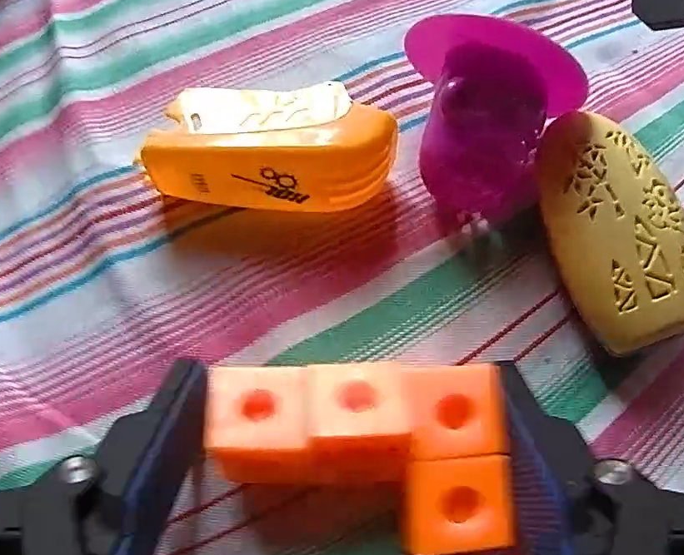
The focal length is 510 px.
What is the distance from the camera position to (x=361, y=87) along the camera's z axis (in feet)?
0.559

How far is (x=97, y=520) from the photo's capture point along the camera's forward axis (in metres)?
0.069

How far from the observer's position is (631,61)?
7.18 inches

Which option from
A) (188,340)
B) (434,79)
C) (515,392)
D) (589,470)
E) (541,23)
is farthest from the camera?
(541,23)

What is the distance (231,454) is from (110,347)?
2.05 inches

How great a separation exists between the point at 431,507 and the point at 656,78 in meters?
0.196

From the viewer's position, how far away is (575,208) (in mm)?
124

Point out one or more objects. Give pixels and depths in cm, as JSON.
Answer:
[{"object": "purple toy", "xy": [486, 129], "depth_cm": 12.6}, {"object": "yellow oval case", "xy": [619, 229], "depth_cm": 11.7}]

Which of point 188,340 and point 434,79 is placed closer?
point 188,340

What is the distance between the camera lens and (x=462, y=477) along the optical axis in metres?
0.093

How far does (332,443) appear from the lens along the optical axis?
0.312ft

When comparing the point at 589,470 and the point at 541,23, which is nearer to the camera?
the point at 589,470

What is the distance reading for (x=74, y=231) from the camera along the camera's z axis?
142mm

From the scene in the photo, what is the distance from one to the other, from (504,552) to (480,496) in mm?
29

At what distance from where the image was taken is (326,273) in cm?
13.9

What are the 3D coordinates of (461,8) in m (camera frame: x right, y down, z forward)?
(0.052, -0.114, 0.193)

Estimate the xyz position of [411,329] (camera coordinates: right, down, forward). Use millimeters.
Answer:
(18, 14, 132)

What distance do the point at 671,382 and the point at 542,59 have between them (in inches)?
3.86
